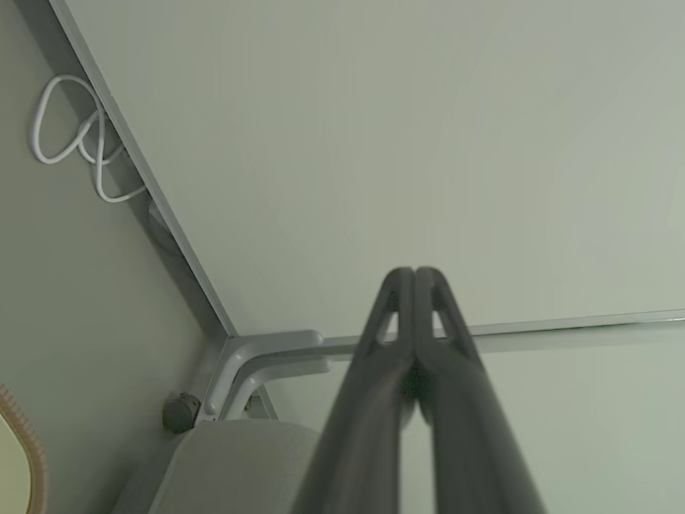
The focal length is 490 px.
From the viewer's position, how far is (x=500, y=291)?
2.646 feet

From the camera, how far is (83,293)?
2.418ft

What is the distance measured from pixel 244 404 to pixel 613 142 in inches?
31.47

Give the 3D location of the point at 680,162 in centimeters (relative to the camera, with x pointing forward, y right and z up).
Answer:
(61.5, 48.2, 13.5)

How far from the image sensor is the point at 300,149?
2.316 feet

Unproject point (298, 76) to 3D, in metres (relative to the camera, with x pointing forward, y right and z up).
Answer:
(0.642, -0.055, 0.235)

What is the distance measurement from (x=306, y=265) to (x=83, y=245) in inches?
12.54

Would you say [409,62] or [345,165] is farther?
[345,165]

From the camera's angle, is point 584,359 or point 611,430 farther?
point 611,430

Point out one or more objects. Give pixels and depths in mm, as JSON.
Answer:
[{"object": "seat", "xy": [220, 511], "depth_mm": 636}]

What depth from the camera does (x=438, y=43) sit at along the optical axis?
0.58 metres

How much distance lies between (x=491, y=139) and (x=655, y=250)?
340mm

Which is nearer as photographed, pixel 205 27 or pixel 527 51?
pixel 527 51

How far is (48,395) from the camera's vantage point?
0.66m

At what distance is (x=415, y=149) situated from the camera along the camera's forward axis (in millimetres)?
675

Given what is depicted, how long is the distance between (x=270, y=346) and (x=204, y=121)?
455 mm

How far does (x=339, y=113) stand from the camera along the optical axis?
66.2 centimetres

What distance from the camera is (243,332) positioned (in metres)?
0.96
